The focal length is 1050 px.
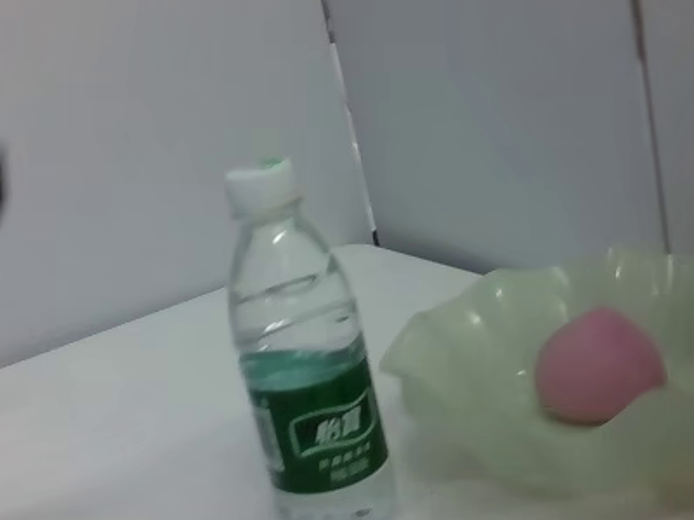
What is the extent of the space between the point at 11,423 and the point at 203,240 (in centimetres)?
25.7

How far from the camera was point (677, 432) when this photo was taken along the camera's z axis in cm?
45.0

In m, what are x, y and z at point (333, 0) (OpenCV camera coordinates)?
(-0.011, -0.225, 0.915)

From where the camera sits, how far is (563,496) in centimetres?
49.2

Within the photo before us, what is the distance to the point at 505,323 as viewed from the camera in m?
0.610

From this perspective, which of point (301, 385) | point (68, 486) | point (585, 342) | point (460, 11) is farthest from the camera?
point (460, 11)

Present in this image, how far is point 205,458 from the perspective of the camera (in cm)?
61.5

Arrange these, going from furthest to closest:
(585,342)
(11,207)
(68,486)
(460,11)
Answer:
(11,207) > (460,11) > (68,486) > (585,342)

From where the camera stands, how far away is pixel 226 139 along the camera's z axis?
0.921 meters

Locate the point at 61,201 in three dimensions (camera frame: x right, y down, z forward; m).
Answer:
(-0.236, -0.048, 0.873)

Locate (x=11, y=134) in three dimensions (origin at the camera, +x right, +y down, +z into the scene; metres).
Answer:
(-0.269, -0.101, 0.846)

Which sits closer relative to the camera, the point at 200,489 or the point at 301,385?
the point at 301,385

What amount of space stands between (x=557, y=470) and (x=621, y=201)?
23.4cm

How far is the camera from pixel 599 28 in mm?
626

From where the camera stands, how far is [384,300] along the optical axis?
2.669ft

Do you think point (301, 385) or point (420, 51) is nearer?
point (301, 385)

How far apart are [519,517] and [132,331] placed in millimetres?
477

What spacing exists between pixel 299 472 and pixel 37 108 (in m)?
0.487

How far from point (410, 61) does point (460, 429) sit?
402 mm

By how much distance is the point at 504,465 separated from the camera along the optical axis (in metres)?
0.507

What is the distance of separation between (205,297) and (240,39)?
0.227 m

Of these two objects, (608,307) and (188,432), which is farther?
(188,432)

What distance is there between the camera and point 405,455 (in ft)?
1.849
